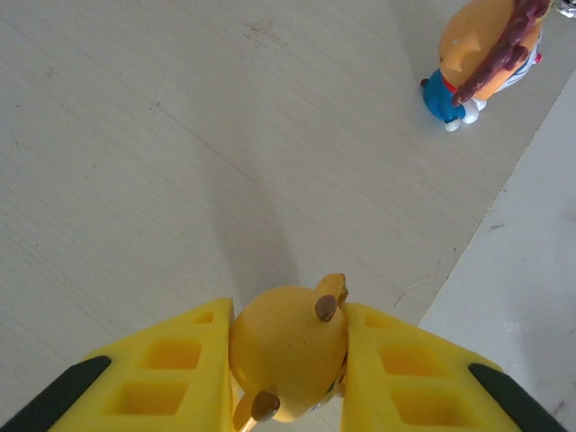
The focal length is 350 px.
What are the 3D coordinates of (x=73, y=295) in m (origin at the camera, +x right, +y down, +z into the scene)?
(-0.067, 0.026, 0.110)

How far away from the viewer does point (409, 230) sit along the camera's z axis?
12.4cm

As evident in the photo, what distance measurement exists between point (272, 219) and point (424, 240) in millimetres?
54

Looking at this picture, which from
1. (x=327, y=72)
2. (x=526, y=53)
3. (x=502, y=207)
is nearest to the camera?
(x=526, y=53)

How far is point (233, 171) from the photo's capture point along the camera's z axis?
123mm

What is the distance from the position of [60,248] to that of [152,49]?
0.08m

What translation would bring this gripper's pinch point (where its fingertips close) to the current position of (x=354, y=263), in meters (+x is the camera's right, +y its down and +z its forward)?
(0.022, -0.013, 0.025)

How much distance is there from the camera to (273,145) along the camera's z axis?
12.7 cm

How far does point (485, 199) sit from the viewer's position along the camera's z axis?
0.13m

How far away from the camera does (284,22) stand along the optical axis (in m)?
0.14

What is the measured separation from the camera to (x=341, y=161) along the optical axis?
0.13 metres

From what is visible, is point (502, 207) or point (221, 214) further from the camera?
point (502, 207)

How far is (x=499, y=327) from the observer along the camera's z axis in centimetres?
18.5

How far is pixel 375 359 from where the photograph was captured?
0.07m

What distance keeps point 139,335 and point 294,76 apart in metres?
0.10

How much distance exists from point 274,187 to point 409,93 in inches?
2.59

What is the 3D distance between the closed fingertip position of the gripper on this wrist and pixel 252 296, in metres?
0.02

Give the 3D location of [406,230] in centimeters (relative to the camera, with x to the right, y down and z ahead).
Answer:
(4.2, 0.6, 12.4)

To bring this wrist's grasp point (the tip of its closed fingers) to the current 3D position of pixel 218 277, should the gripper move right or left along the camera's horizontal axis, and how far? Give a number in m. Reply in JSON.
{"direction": "left", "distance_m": 0.023}

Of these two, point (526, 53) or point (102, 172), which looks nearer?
point (526, 53)

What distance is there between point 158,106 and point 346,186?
73 millimetres

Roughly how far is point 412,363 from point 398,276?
52mm

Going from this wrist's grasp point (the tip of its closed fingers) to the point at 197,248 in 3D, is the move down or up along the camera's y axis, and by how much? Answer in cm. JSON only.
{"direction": "up", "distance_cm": 1.8}

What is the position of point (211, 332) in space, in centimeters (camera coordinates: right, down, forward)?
(-1.6, 2.5, 7.4)

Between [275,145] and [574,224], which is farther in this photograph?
[574,224]

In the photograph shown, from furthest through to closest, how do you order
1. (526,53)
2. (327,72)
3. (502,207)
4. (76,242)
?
1. (502,207)
2. (327,72)
3. (76,242)
4. (526,53)

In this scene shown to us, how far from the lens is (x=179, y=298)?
0.369 ft
